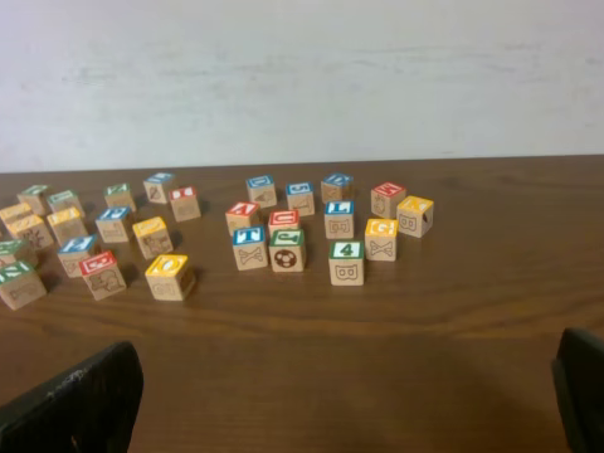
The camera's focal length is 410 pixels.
Moving the block at [169, 274] away from the photo's centre by pushing: which side is the pusher on, left or right?
right
From the camera's viewpoint, on which side of the cube at [414, 209] is the block at [169, 274] not located: right or left?
right
If the camera swivels sideways, in which direction, left or right, does the cube at [414, 209] get centred before it is lost?
right
